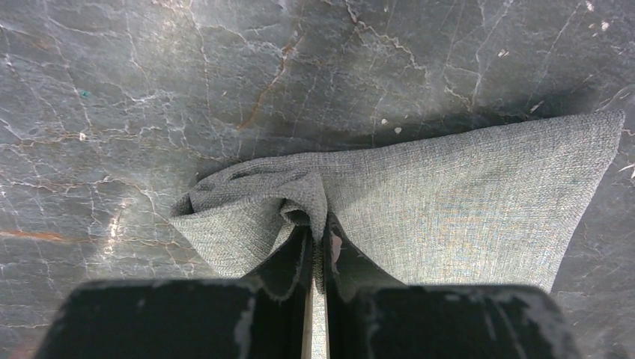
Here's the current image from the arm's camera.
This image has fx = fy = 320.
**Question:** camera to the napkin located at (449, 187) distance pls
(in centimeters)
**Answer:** About 14.4 cm from the camera.

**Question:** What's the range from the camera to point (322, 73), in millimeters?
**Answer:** Roughly 114 mm.

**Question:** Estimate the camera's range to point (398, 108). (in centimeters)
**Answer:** 12.5 cm, roughly.

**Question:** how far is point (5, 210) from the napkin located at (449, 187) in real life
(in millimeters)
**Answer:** About 195 mm.

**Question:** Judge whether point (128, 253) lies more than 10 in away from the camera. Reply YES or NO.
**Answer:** NO

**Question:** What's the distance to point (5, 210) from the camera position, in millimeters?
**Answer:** I'd say 140 mm.

